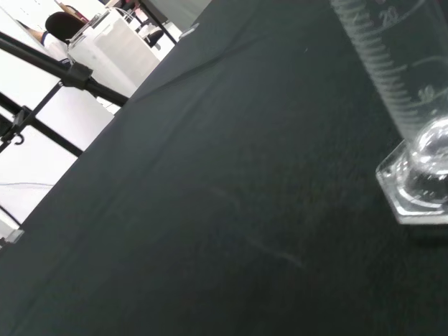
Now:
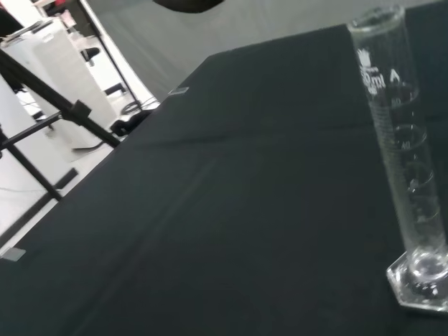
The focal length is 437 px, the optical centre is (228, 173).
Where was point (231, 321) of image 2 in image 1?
[171, 282]
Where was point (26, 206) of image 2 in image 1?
hidden
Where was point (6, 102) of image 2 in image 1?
[81, 99]
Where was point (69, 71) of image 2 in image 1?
[134, 58]
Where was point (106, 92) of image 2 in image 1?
hidden
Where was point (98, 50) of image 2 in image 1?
[160, 33]
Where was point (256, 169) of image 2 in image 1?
[243, 83]
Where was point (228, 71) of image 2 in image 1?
out of view
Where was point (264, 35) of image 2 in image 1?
out of view
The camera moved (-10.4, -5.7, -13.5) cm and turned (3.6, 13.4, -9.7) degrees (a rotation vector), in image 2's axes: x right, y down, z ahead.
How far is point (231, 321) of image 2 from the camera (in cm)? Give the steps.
In image 1: (171, 282)
Lens distortion: small
Corrected for the turn = (171, 282) rotated by (-3.6, -13.4, 9.7) degrees = (38, 299)
Shift in x = 38 - 231 = -193 px
Pixels from centre = 38 - 228 = -190 px
Depth = (focal length * move right - pixels from centre * move ahead) / shift = (437 * (-10.4) - (-190) * (-13.5)) / (-193) = (-4544.8 - 2565) / (-193) = -7109.8 / (-193) = 36.8 cm
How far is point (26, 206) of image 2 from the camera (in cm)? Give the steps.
In image 1: hidden, so can't triangulate
Estimated depth ~ 237.8 cm
